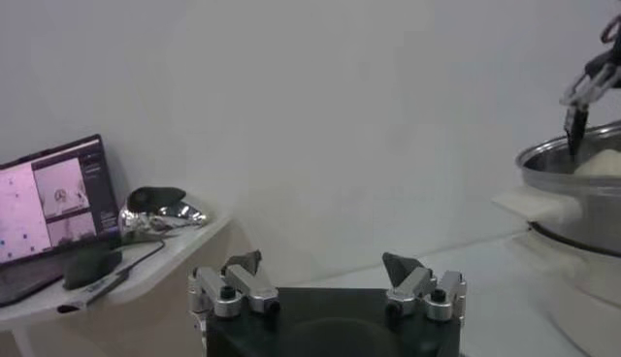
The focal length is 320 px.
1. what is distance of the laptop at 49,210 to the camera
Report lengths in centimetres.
The laptop at 49,210 sits about 76.9 cm away.
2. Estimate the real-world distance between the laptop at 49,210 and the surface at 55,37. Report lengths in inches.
approx 15.9 in
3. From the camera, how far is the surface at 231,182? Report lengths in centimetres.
About 72.9 cm from the camera.
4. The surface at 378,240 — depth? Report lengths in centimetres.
About 71.0 cm.
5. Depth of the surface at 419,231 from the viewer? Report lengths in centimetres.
I'd estimate 69.5 cm.
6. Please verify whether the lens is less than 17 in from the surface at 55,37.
No.
